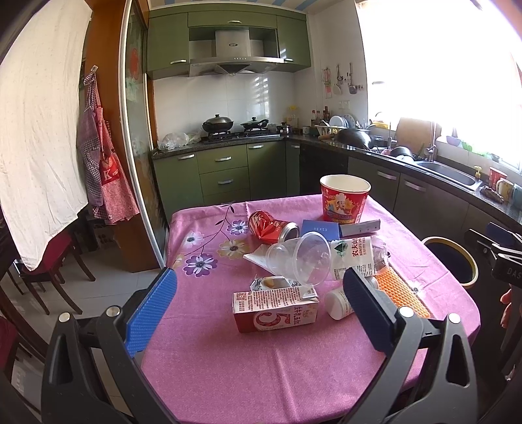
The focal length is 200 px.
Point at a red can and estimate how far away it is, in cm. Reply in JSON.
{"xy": [272, 227], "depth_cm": 40.5}
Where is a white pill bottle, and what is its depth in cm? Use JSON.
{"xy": [338, 300], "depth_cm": 25.0}
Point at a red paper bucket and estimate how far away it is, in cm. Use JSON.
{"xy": [344, 198], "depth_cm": 43.1}
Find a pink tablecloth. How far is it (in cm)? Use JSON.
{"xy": [261, 352], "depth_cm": 22.1}
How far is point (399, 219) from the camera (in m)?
0.86
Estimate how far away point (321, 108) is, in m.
1.90
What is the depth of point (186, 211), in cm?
57.0
